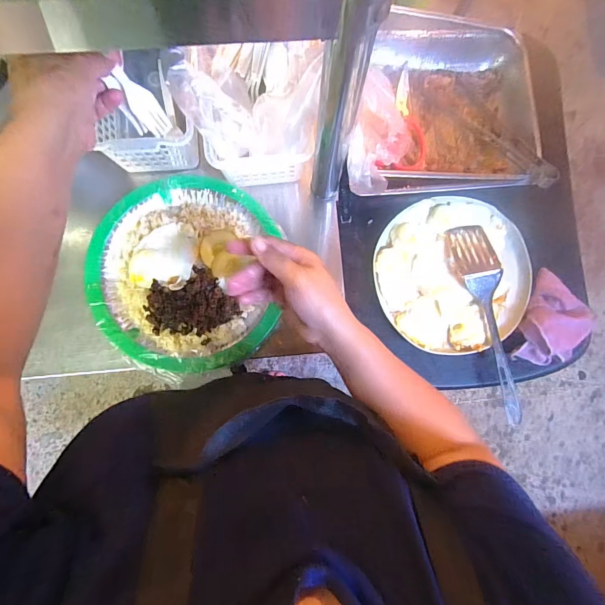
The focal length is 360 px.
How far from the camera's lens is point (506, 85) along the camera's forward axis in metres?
0.627

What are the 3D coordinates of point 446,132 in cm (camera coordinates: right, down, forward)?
(24.1, -28.1, 62.2)

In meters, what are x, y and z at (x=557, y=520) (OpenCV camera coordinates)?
(0.941, 0.807, 1.249)

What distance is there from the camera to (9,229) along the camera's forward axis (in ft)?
0.930

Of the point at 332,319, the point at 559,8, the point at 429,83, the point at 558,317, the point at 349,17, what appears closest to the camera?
the point at 349,17

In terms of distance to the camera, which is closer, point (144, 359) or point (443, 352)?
point (144, 359)

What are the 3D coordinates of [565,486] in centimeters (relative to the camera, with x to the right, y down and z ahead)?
(99.7, 70.1, 128.8)

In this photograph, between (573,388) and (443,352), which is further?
(573,388)

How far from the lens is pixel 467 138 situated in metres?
0.626

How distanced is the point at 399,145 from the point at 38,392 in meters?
1.323

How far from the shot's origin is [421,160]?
1.936 ft

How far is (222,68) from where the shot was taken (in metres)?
0.496

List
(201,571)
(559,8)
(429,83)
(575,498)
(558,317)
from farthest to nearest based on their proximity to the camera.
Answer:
(559,8)
(575,498)
(429,83)
(558,317)
(201,571)

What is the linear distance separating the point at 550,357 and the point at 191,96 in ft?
2.068

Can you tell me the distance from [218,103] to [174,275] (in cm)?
21.1

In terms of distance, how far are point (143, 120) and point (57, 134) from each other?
4.51 inches

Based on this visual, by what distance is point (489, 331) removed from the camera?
0.567 metres

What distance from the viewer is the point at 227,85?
49.9cm

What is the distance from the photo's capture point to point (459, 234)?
590 millimetres

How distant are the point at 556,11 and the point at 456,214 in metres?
1.575

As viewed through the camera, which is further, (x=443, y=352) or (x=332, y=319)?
(x=443, y=352)

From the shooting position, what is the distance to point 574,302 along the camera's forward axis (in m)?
0.558

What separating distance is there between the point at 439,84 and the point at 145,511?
706 millimetres
